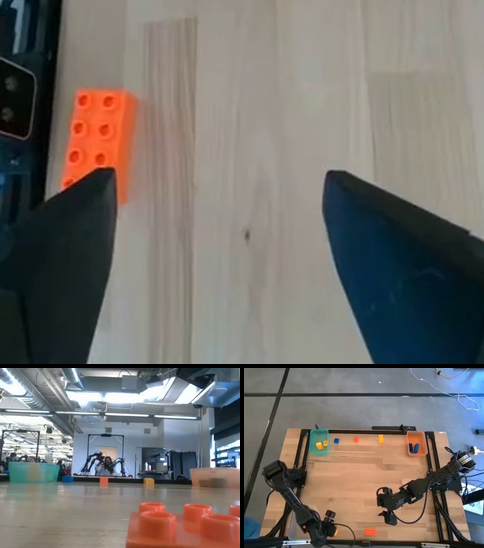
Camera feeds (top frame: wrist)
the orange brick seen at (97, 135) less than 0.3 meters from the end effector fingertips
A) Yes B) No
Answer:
A) Yes
